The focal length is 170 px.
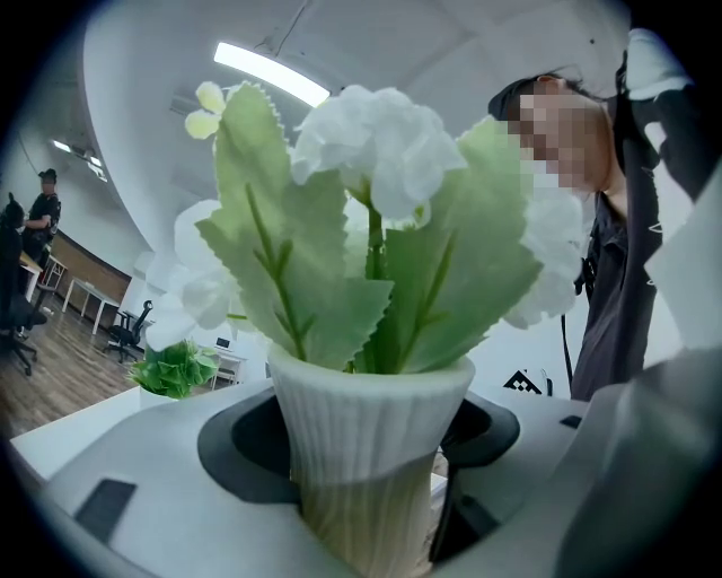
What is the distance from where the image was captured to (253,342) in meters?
3.37

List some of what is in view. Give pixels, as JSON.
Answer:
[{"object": "vase", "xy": [368, 452]}, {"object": "blooms", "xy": [372, 147]}]
